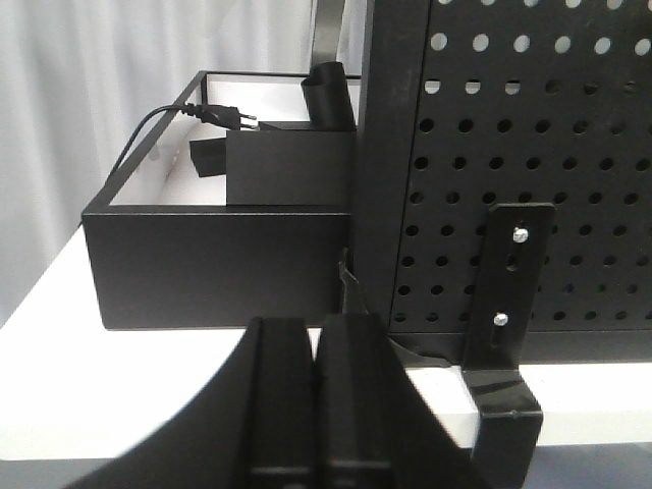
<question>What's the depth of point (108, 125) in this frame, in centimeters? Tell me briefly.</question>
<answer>93.0 centimeters, roughly.</answer>
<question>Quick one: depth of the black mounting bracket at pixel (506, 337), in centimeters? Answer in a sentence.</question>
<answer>That's 24.9 centimeters.</answer>
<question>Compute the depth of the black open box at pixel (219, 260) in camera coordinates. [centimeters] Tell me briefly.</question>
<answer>26.2 centimeters, roughly.</answer>
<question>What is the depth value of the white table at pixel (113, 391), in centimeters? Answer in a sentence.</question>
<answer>The white table at pixel (113, 391) sits about 24.5 centimeters away.</answer>
